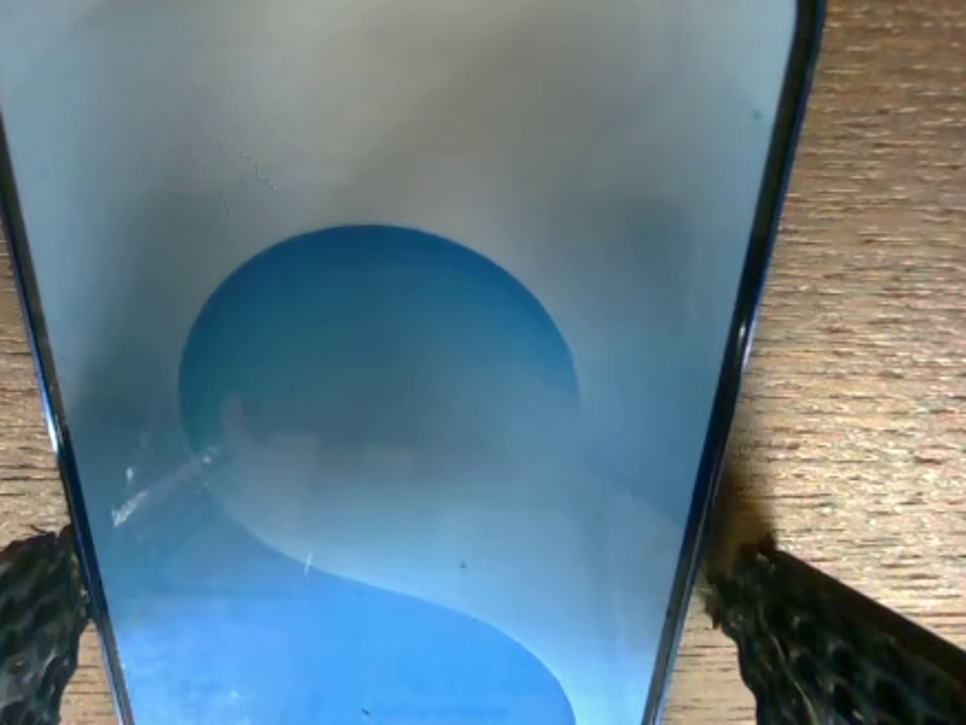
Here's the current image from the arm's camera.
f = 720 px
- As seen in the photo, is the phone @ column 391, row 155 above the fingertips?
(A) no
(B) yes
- B
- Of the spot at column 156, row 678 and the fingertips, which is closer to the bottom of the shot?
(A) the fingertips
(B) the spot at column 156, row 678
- B
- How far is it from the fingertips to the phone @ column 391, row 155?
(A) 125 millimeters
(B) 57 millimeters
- B
